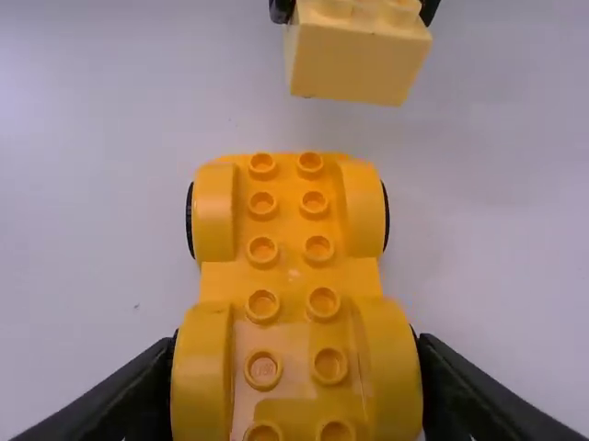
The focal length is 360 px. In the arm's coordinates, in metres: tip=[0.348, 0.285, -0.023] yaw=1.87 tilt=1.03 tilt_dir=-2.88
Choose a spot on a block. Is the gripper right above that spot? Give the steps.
Block: at (354, 57)
Spot straight below the gripper: (298, 356)
Gap right in the picture: about 0.012 m
Gap up in the picture: about 0.059 m
Picture right, in the arm's axes = (cos(yaw), sin(yaw)) = (cos(1.87), sin(1.87)) = (-0.295, 0.956)
Picture up, in the arm's axes = (-sin(yaw), cos(yaw)) = (-0.956, -0.295)
Move = gap right * picture right + gap up * picture up = 0.012 * (-0.295, 0.956) + 0.059 * (-0.956, -0.295) = (-0.060, -0.006) m
New position = tip + move = (0.348, 0.285) + (-0.060, -0.006) = (0.288, 0.279) m
Distance to move = sqrt((-0.060)^2 + (-0.006)^2) = 0.060 m
Lined up (within 0.02 m)? 0.060 >= 0.02, so no
